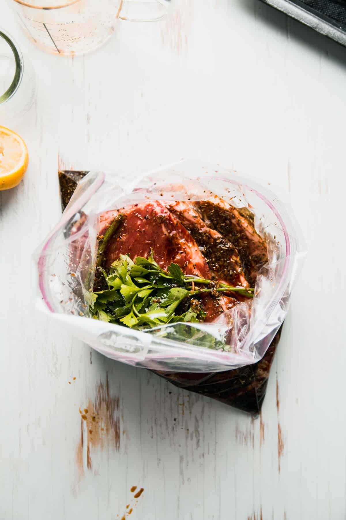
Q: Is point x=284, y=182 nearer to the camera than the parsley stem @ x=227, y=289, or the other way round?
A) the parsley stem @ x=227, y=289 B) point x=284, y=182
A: A) the parsley stem @ x=227, y=289
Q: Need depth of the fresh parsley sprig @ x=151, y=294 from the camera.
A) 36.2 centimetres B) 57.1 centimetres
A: B) 57.1 centimetres
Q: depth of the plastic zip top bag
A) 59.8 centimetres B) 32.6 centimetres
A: A) 59.8 centimetres
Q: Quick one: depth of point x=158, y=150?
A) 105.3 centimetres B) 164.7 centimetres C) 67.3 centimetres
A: C) 67.3 centimetres
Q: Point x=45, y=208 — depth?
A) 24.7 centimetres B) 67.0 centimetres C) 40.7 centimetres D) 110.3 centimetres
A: B) 67.0 centimetres
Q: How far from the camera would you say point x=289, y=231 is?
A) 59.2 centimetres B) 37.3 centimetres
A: A) 59.2 centimetres
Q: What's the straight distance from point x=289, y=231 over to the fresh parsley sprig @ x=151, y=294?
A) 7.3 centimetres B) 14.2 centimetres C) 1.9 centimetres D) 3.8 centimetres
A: B) 14.2 centimetres
